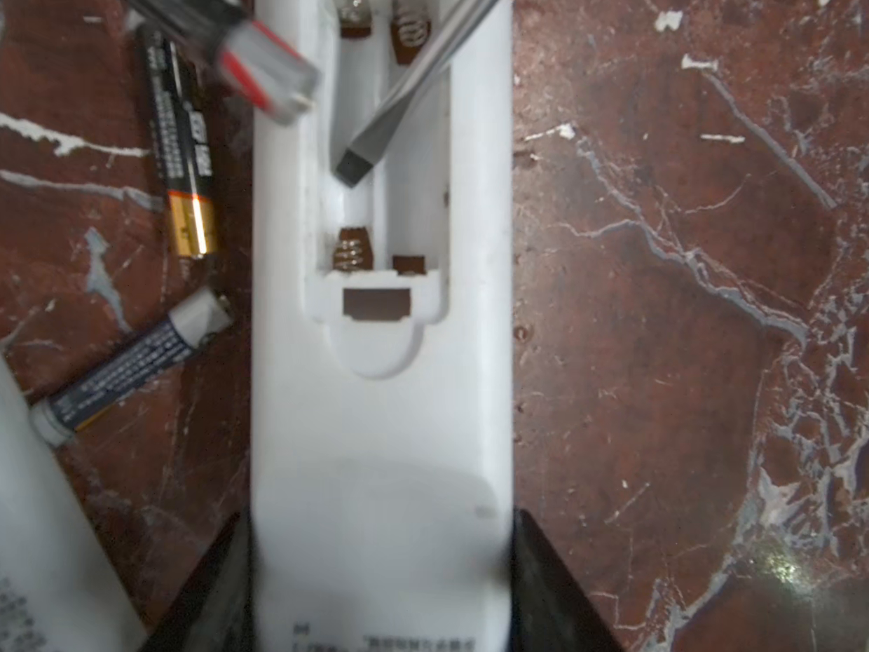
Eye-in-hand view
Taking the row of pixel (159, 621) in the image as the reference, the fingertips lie above it.
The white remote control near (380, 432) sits 3 centimeters from the gripper's fingertips.
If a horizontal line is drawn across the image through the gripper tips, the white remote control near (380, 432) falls above it.
